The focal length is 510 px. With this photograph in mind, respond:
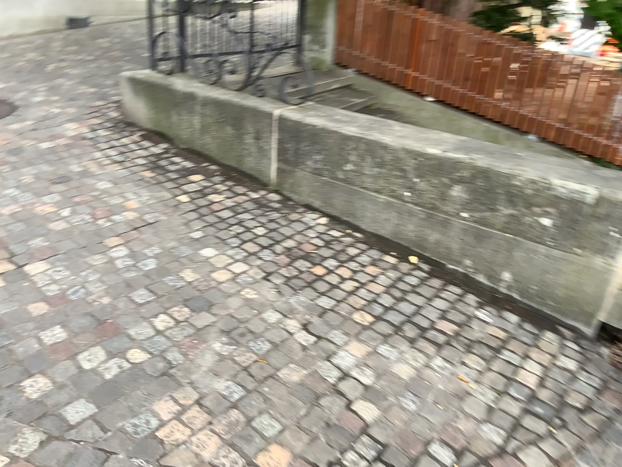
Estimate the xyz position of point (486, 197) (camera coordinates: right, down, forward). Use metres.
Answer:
(0.94, -0.19, 2.69)

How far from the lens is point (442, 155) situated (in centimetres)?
280

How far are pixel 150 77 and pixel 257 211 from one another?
162 cm

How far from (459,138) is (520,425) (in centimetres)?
164

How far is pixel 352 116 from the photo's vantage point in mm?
3279

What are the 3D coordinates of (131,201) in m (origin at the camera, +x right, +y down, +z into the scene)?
(-1.07, -0.20, 3.16)

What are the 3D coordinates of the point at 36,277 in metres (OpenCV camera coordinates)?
(-1.21, 0.20, 2.32)

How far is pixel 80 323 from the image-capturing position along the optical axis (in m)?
2.12

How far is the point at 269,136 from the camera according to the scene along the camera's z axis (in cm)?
341

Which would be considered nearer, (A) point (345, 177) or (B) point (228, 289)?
(B) point (228, 289)

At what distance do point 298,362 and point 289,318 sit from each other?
29 centimetres

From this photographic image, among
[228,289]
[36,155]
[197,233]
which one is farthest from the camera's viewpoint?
[36,155]

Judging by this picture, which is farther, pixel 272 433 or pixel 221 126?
pixel 221 126

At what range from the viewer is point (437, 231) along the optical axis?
2908 mm

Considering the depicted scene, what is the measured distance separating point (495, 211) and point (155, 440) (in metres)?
1.95

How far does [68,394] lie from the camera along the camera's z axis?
5.88ft

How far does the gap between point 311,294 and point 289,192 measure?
108 cm

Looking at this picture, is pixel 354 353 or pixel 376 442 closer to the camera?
pixel 376 442

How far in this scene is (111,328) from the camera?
6.97ft

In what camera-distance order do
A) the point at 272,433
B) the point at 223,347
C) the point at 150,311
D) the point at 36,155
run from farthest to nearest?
the point at 36,155, the point at 150,311, the point at 223,347, the point at 272,433

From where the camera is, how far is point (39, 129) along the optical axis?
3928 millimetres

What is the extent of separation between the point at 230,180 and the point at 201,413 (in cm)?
209

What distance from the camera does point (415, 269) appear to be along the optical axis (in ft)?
9.59
